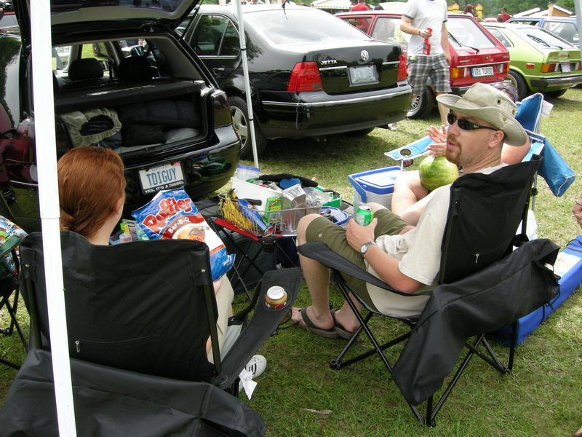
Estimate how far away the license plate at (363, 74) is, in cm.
560.8
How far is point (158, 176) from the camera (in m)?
3.876
